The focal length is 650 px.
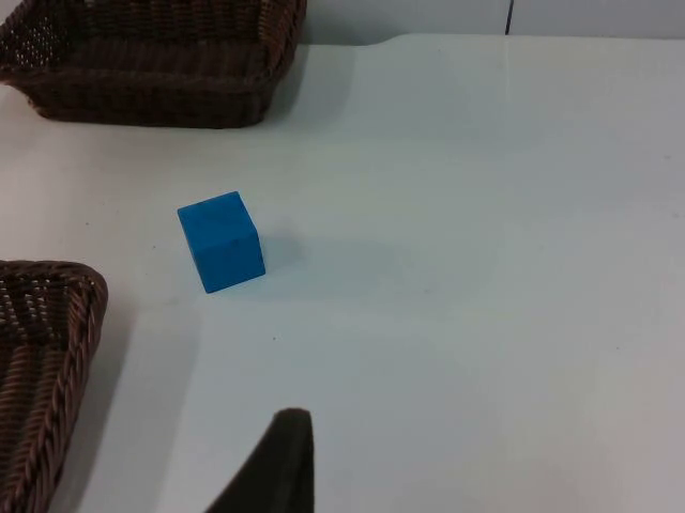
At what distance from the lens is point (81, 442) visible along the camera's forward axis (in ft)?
1.400

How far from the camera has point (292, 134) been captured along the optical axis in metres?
0.629

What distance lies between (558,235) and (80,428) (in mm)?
383

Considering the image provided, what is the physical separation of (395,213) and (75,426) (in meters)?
0.294

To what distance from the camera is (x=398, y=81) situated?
26.66 inches

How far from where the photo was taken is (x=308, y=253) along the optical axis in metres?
0.526

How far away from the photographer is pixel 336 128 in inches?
24.84

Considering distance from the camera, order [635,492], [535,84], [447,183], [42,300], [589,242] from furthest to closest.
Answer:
[535,84] → [447,183] → [589,242] → [42,300] → [635,492]

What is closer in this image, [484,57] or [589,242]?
[589,242]

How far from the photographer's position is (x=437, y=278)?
50.4 cm

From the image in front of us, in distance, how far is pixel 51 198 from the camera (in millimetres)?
581

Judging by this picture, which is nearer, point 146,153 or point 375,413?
point 375,413

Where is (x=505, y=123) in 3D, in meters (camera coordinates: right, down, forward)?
(0.157, -0.145, 0.626)

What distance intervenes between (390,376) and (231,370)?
0.364 feet

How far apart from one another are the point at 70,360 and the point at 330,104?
377 mm

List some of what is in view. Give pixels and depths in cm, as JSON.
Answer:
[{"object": "blue cube", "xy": [222, 242], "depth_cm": 47.1}]

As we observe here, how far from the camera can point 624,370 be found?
0.445 meters

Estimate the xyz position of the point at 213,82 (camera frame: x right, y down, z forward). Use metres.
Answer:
(-0.111, -0.168, 0.572)
